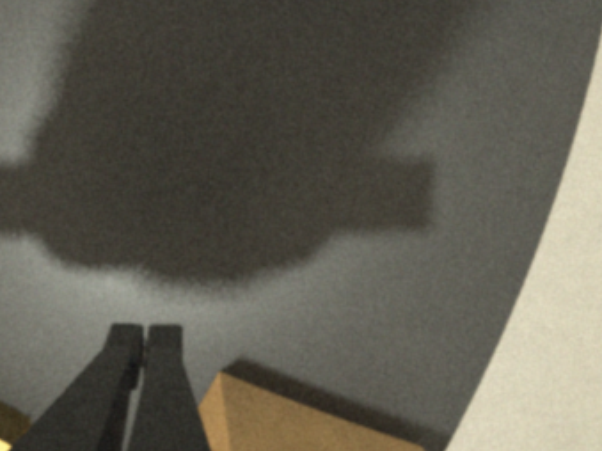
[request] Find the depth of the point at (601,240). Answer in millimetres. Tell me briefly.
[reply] From where the picture was taken, the point at (601,240) is about 1187 millimetres away.
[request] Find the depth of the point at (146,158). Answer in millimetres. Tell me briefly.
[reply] From where the picture was taken, the point at (146,158) is about 170 millimetres away.
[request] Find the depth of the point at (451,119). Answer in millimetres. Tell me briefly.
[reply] From where the picture was taken, the point at (451,119) is about 186 millimetres away.
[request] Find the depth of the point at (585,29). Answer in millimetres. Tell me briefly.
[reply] From where the picture was taken, the point at (585,29) is about 190 millimetres away.
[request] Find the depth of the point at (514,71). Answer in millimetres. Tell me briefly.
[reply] From where the picture was taken, the point at (514,71) is about 187 millimetres away.
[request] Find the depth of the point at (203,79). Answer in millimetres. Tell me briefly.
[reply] From where the picture was taken, the point at (203,79) is about 168 millimetres away.
